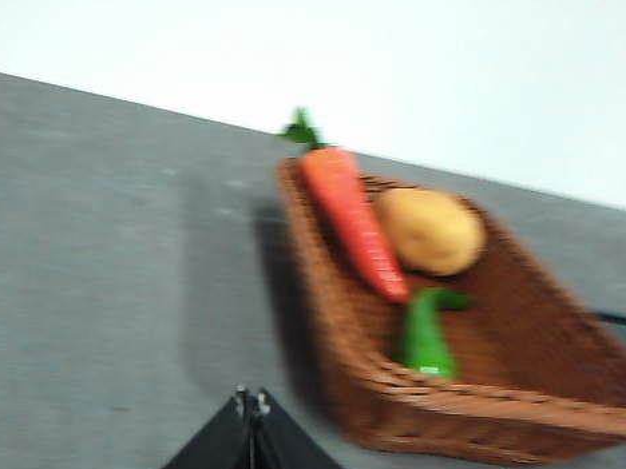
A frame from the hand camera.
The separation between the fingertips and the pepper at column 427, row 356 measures 22.6 cm.
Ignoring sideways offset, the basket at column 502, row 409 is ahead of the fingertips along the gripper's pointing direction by 12.4 cm.
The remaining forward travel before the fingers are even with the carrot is 35.1 cm.
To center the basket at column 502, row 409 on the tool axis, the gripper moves 11.3 cm to the right and 7.7 cm down.
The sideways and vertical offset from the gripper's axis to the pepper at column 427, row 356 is 9.7 cm to the right and 8.2 cm down.
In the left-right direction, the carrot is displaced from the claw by 5.9 cm to the right.
